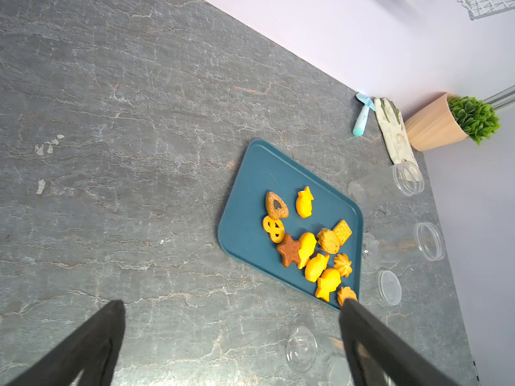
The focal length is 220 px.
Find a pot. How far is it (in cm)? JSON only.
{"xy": [433, 129], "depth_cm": 62.5}
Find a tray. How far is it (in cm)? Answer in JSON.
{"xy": [268, 172], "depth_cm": 41.3}
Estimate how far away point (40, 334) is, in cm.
23.0
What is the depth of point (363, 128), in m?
0.567
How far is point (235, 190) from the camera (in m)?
0.373
